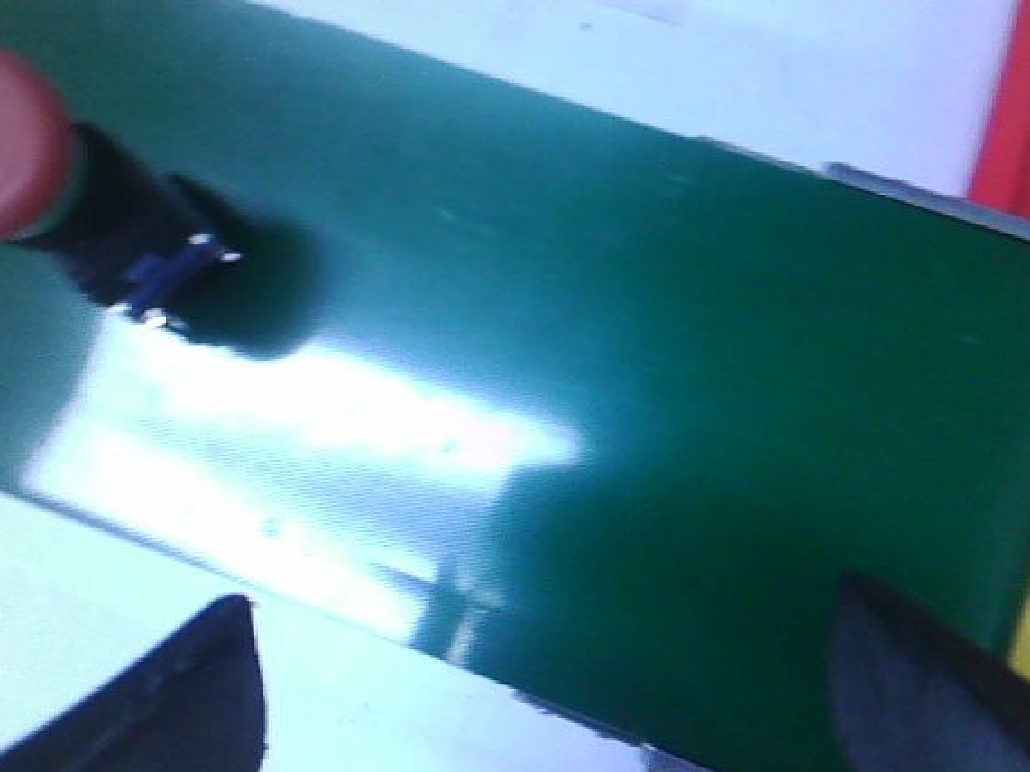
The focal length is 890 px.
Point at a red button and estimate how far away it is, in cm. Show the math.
Pixel: (15, 112)
Opposite edges: (18, 58), (18, 231)
Apparent size = 231 - 58 = 173 px
Actual size: about 3.1 cm
Distance = focal length * actual size / apparent size = 890 * 3.1 / 173 = 15.9 cm
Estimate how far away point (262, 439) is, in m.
0.228
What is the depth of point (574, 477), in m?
0.224
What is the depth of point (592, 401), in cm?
22.5
